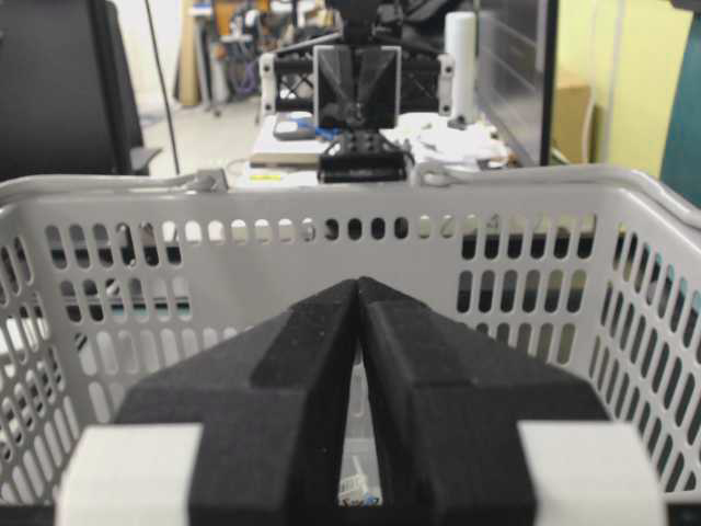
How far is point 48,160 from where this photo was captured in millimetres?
971

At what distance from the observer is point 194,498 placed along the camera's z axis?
0.077 m

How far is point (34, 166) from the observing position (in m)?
0.983

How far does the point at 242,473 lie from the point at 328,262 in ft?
1.233

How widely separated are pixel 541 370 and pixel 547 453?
1.6 cm

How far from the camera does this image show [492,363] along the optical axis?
0.094 metres

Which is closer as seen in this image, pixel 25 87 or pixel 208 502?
pixel 208 502

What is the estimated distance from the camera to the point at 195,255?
451 millimetres

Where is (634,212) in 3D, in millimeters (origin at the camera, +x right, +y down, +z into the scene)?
(173, -37, 425)

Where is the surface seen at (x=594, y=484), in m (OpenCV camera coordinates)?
(0.024, 0.021, 0.070)

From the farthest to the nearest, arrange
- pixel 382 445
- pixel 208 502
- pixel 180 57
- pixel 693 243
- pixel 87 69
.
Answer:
pixel 180 57, pixel 87 69, pixel 693 243, pixel 382 445, pixel 208 502

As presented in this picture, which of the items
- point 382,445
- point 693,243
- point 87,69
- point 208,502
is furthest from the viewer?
point 87,69

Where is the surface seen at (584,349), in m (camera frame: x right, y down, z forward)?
(0.160, 0.050, 0.476)

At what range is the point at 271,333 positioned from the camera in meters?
0.110

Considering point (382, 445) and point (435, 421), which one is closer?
point (435, 421)

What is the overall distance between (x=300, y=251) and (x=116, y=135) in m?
0.539

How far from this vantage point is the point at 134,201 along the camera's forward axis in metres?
0.427

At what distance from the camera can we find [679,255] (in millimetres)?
379

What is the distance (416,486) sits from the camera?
0.267ft

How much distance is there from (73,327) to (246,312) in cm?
11.8

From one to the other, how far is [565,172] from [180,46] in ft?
11.423

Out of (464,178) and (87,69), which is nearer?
(464,178)
